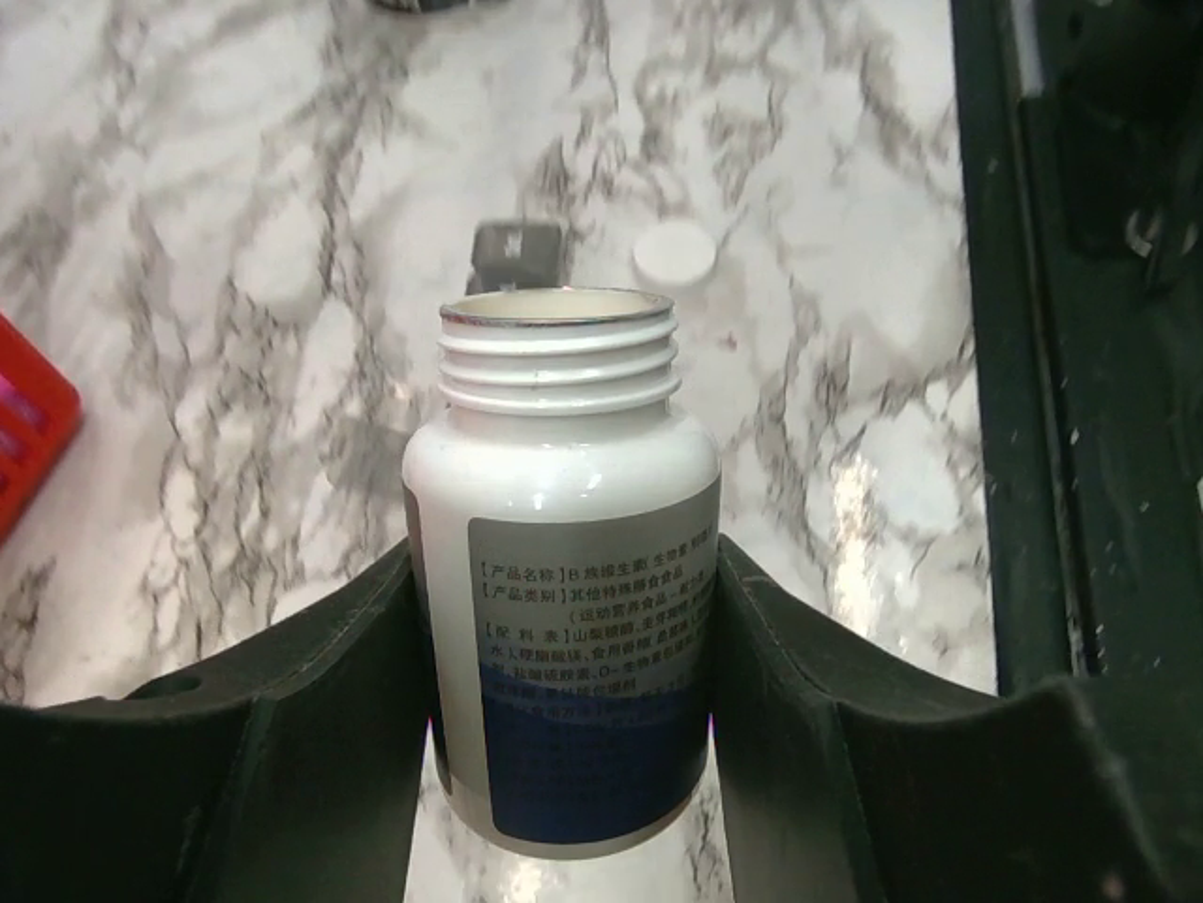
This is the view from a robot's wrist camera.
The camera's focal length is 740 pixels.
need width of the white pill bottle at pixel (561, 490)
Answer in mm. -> 44 millimeters.
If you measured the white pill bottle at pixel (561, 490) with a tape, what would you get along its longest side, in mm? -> 87 millimeters.
